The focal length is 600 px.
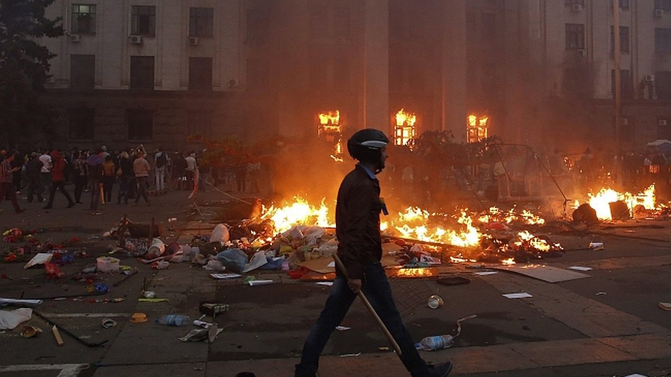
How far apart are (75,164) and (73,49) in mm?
17749

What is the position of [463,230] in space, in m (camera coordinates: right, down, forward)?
(2.22, 0.74, 10.44)

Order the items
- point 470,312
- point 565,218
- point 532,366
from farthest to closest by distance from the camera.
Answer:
point 565,218 → point 470,312 → point 532,366

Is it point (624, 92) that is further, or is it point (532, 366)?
point (624, 92)

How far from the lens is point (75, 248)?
31.0 feet

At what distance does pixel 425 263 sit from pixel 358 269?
4.62m

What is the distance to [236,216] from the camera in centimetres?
1250

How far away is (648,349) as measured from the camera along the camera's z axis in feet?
15.2

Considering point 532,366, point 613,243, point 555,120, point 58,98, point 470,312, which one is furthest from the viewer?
point 58,98

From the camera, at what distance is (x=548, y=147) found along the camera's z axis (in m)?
24.8

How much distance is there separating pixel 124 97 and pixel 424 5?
17.6 m

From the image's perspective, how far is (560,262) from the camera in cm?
838

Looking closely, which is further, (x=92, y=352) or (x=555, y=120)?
(x=555, y=120)

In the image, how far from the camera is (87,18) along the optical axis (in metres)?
34.6

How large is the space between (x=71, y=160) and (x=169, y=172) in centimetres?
395

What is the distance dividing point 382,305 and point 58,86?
35.1 m

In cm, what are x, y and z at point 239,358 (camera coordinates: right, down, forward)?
(-71, 126, 443)

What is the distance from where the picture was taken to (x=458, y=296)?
6332 mm

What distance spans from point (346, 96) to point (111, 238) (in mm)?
19316

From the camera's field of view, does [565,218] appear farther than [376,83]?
No

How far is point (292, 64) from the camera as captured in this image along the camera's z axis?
2489 cm

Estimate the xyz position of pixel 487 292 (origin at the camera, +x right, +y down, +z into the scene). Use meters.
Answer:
(1.65, 1.13, 6.51)

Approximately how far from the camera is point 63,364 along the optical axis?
424cm
